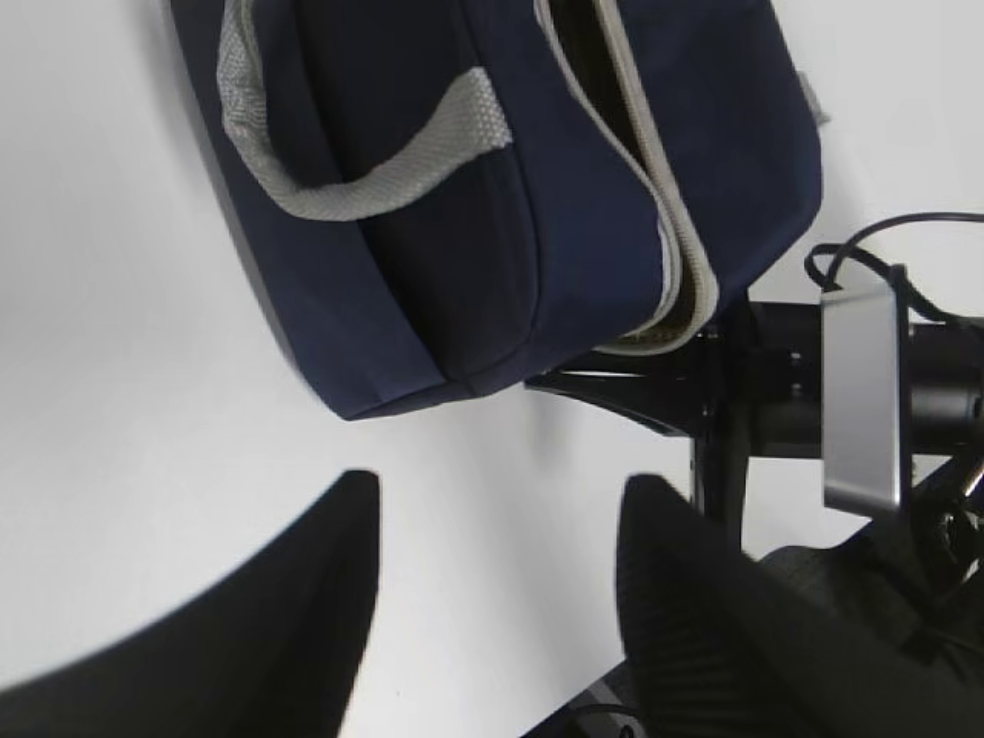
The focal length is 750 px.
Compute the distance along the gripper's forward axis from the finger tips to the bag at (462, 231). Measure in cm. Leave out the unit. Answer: 11.2
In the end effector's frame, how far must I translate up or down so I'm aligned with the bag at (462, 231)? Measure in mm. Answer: up by 25
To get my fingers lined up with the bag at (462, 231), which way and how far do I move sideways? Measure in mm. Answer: left by 12
